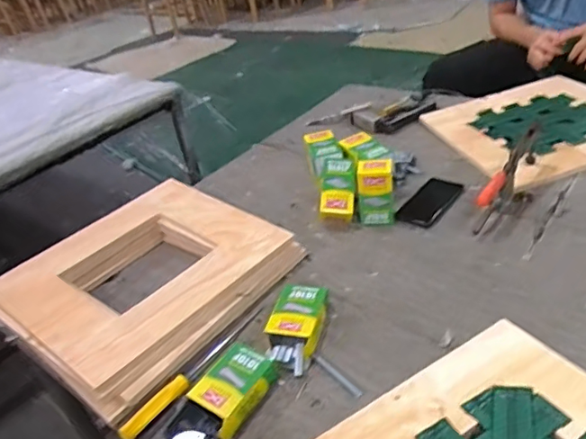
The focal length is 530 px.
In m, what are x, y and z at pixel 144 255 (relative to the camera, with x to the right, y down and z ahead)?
(-0.305, 0.073, 1.083)

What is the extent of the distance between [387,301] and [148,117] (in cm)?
114.8

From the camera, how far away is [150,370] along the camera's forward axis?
778 mm

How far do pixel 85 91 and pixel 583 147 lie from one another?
1.40 m

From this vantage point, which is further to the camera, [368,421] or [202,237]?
[202,237]

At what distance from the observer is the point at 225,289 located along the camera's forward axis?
2.874 ft

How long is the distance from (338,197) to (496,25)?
94.1 cm

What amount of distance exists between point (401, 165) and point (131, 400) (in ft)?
2.42

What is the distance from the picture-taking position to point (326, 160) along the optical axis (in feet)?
3.53

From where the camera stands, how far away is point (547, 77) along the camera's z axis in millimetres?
1446

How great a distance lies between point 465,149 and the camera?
121.9cm

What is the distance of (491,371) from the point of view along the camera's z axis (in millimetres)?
700

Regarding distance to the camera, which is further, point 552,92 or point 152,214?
point 552,92

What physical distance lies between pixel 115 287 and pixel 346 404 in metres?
0.52

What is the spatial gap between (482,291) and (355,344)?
0.747ft

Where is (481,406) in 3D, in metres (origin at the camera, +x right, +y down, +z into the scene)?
(0.234, 0.232, 0.662)

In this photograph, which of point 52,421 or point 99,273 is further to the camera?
point 52,421

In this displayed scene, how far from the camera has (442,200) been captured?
1076mm

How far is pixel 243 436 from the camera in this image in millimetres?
697

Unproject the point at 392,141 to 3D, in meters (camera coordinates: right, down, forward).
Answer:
(0.242, -0.191, 1.299)

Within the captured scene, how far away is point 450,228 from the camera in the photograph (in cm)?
100.2

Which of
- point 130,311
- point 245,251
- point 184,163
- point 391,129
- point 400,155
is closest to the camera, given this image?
point 130,311

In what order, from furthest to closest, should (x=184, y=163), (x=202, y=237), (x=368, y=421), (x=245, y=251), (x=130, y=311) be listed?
(x=184, y=163), (x=202, y=237), (x=245, y=251), (x=130, y=311), (x=368, y=421)
